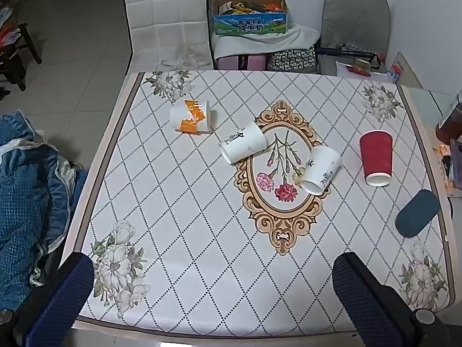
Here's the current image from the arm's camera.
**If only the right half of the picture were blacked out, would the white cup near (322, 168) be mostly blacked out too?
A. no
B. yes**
B

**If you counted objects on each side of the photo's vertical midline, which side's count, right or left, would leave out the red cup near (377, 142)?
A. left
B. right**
A

